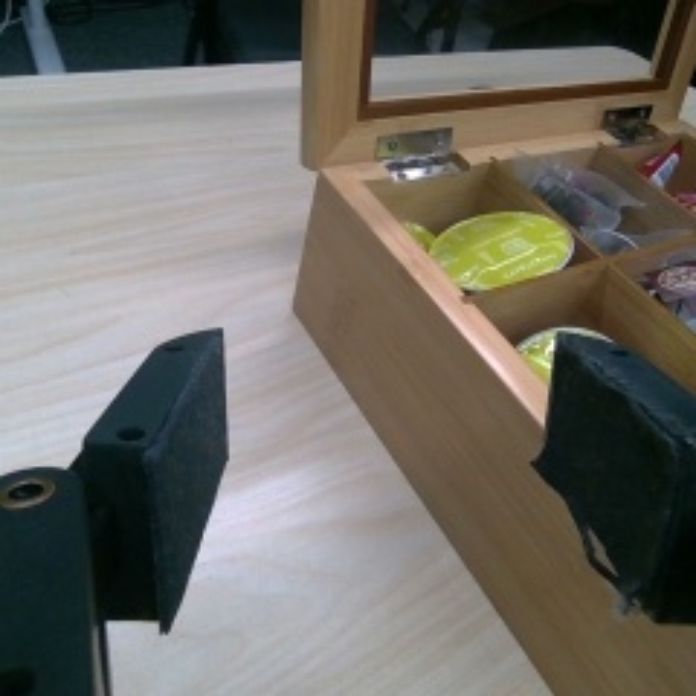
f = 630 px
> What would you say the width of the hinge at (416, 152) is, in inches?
0.8 inches
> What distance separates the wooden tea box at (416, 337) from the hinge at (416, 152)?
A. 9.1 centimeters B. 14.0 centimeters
A
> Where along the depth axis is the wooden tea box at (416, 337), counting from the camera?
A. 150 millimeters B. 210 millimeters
B
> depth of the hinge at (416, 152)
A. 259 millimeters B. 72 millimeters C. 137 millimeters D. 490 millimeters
A
